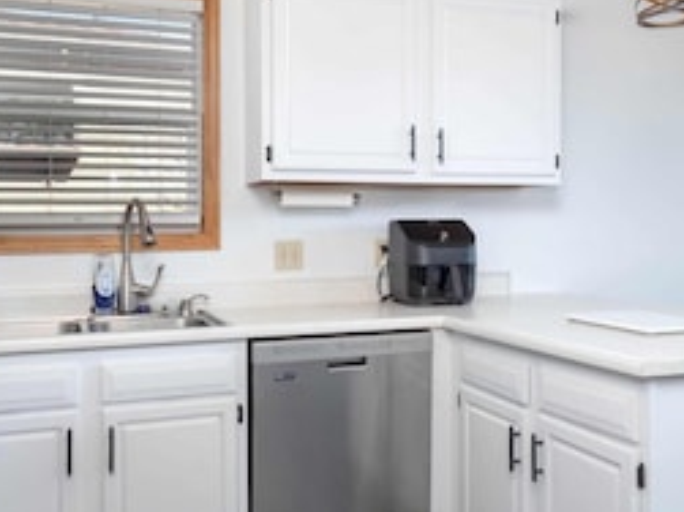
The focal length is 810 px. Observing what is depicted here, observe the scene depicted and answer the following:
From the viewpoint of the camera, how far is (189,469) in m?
2.50

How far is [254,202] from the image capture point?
10.3 ft

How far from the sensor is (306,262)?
3.21m

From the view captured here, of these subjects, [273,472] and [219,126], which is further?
[219,126]

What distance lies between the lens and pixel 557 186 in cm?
351

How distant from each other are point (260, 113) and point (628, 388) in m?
1.58

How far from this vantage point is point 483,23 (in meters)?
3.06

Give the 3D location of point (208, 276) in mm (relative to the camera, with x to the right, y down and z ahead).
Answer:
(-500, 71, 3082)

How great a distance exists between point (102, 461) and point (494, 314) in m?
1.34

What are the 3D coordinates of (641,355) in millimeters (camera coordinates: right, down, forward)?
(697, 227, 1883)

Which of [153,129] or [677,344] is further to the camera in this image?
[153,129]

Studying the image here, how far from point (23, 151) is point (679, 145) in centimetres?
289

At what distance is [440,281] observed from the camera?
302 cm

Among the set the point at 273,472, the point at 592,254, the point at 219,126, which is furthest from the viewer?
the point at 592,254

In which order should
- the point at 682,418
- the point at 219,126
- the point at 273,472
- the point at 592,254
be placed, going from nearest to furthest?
the point at 682,418, the point at 273,472, the point at 219,126, the point at 592,254

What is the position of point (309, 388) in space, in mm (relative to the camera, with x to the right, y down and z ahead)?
(-101, 414, 2605)

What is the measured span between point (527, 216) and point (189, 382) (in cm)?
174

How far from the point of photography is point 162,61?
9.93ft

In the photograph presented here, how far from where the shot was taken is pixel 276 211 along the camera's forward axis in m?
3.17

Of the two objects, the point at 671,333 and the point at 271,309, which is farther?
the point at 271,309

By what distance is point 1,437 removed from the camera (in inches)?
90.7

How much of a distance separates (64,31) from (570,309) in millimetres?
2085

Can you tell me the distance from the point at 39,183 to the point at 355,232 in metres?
1.20
